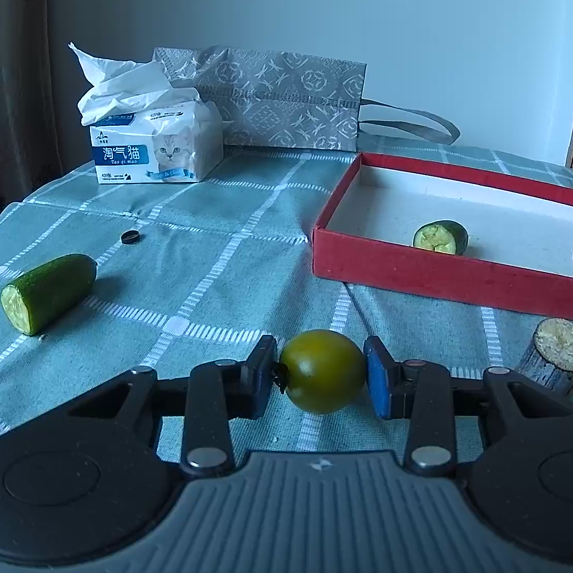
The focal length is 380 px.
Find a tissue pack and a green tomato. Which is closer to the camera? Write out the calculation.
Tissue pack: pixel (156, 152), depth ≈ 36.0 cm
Green tomato: pixel (323, 370), depth ≈ 12.6 cm
Depths: 12.6 < 36.0
Closer to the camera: green tomato
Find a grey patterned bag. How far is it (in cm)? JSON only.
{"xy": [283, 101], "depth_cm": 46.6}
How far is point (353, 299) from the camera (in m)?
0.231
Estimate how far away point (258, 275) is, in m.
0.248
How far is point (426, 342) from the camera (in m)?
0.201
